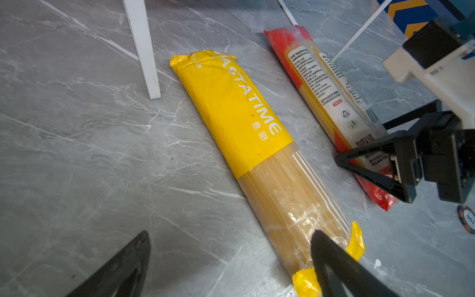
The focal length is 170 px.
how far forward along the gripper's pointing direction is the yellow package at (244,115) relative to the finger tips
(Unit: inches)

4.5 inches

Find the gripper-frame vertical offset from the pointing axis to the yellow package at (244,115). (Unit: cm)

3.3 centimetres up

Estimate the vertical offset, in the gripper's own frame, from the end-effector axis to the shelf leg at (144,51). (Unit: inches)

3.6 inches up

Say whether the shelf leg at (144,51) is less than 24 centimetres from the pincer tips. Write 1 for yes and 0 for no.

1

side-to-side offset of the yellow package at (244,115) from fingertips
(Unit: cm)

1.2 centimetres right

